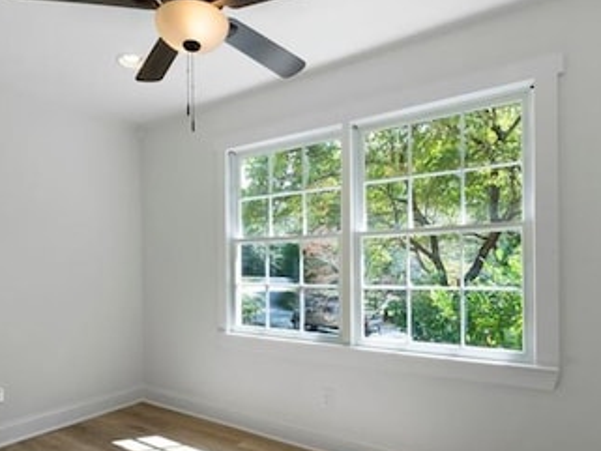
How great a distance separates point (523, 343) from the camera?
2.27 m

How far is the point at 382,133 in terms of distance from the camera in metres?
2.81

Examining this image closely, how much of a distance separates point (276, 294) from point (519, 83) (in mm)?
1948

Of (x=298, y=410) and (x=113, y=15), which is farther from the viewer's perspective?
(x=298, y=410)

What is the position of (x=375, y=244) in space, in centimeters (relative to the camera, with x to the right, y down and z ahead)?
(44, 14, 274)

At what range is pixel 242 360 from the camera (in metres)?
3.07

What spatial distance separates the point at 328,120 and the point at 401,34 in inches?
24.5

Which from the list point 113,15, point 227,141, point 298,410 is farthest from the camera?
point 227,141

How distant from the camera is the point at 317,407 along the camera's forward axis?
8.90 feet

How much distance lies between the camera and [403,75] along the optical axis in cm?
267

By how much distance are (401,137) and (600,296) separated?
4.37 ft

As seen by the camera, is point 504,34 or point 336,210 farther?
point 336,210

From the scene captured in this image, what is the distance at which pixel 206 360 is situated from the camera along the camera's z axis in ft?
10.6

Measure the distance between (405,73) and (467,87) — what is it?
369mm

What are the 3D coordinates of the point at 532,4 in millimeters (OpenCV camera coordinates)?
(1111, -1063, 2375)

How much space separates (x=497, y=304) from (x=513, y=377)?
388 mm

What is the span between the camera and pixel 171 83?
294 centimetres

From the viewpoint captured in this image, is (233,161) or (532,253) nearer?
(532,253)

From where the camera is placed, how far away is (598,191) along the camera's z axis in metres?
2.16

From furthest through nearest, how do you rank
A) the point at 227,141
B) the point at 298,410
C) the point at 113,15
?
the point at 227,141
the point at 298,410
the point at 113,15

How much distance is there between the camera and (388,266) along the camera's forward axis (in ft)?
8.84

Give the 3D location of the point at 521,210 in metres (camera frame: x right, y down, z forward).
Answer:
(1.12, -0.05, 2.37)

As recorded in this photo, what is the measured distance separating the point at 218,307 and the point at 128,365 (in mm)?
1090
